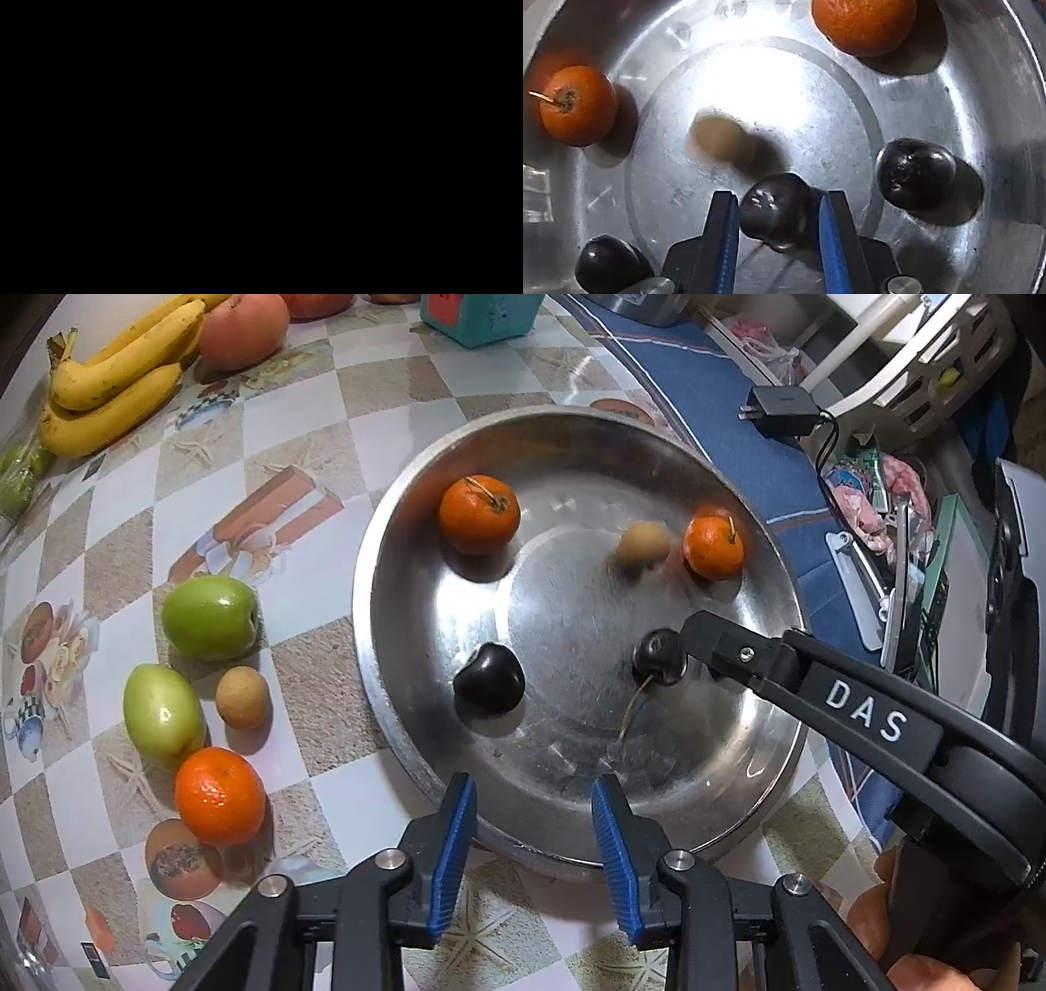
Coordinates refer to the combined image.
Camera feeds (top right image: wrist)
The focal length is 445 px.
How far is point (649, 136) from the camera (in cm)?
19.4
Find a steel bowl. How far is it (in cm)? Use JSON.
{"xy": [1030, 55], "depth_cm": 11.3}
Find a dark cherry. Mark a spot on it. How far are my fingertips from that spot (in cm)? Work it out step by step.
Where the fingertips would meet: at (778, 213), depth ≈ 12.9 cm
Dark cherry: at (772, 208), depth ≈ 14.4 cm
Forward = object depth - fingertip depth = 14.4 - 12.9 = 1.5 cm
Right of the fingertips ≈ -0.2 cm
Down from the fingertips ≈ 0.2 cm
Distance = √(forward² + right² + down²) = √(1.5² + (-0.2)² + 0.2²) = 1.5 cm
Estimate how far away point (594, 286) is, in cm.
16.2
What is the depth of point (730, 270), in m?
0.09
